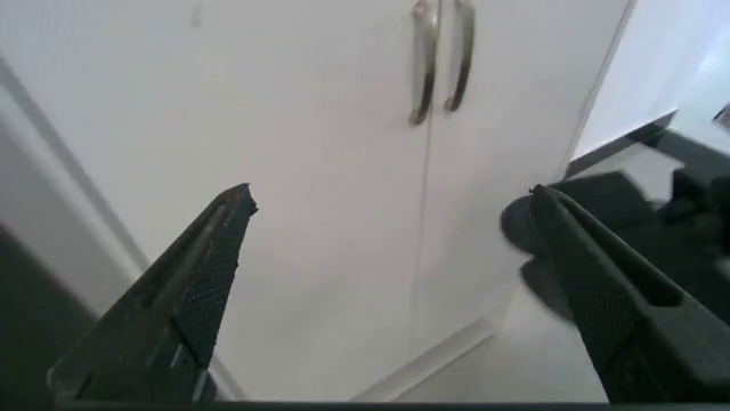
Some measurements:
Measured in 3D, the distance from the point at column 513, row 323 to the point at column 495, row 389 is 16.1 cm.
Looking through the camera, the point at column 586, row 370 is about 78.0 cm away.
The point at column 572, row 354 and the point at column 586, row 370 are 3.9 cm apart.
